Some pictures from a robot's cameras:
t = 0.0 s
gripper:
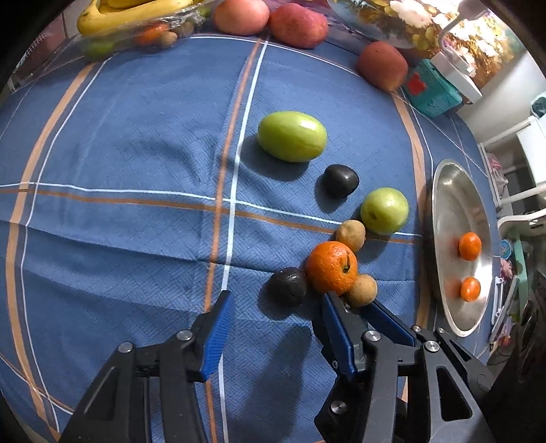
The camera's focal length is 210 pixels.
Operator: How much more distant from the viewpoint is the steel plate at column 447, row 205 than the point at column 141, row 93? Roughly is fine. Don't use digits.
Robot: Nine centimetres.
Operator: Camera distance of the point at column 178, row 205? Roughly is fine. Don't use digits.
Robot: Thirteen centimetres.
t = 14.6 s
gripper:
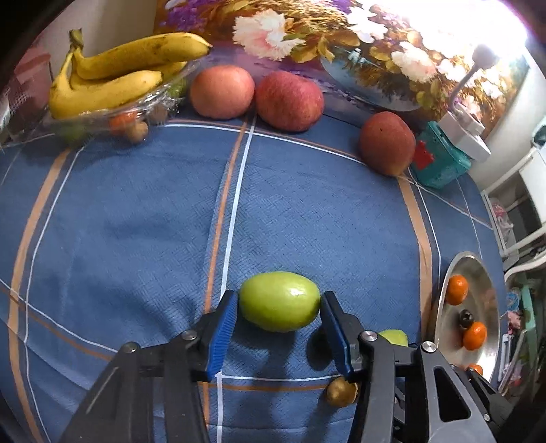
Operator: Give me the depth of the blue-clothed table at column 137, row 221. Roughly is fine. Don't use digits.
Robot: Fourteen centimetres.
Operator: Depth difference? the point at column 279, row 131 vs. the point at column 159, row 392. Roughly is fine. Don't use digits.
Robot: Twelve centimetres.
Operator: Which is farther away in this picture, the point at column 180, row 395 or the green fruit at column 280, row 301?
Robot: The green fruit at column 280, row 301.
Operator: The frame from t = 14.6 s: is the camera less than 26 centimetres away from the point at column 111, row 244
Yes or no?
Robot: Yes.
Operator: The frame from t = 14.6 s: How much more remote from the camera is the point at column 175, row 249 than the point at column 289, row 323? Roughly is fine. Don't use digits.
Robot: Two centimetres.
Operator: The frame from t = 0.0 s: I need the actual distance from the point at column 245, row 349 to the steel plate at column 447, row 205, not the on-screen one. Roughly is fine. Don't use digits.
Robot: Thirty centimetres.
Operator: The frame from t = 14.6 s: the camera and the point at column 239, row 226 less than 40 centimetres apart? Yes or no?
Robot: Yes.
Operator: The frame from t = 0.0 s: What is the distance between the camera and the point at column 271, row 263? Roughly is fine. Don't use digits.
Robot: Fourteen centimetres.
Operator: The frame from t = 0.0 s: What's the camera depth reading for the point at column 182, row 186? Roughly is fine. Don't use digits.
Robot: Thirteen centimetres.
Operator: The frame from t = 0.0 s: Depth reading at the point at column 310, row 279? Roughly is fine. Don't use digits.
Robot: Thirteen centimetres.
